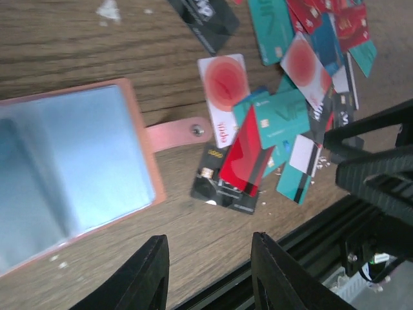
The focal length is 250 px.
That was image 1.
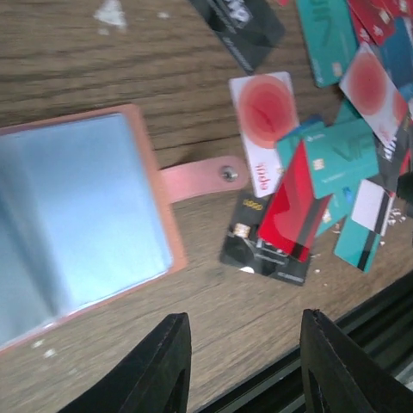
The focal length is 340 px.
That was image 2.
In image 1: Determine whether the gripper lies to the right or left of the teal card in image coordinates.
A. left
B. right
A
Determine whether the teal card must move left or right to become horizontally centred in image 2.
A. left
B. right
A
